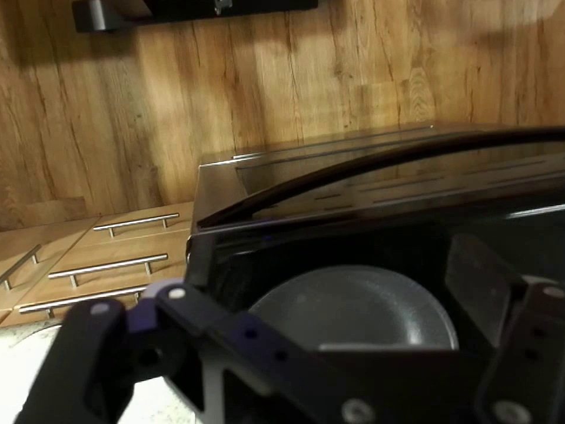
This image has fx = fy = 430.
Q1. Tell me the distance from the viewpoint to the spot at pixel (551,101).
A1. 1.47m

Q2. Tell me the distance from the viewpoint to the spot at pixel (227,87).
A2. 1.29m

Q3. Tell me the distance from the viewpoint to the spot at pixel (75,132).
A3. 1.25m

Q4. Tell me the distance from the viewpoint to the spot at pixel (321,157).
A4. 1.01m

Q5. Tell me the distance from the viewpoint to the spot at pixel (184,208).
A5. 1.17m

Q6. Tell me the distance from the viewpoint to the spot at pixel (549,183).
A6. 0.55m

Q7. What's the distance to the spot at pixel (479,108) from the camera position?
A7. 1.43m

